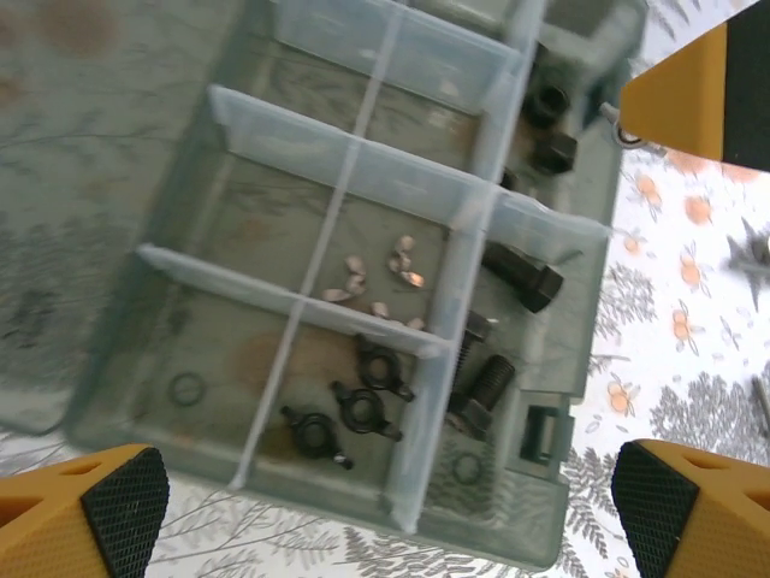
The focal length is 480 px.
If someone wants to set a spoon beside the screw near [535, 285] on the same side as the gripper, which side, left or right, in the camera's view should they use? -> left
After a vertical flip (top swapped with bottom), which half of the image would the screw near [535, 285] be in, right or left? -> right
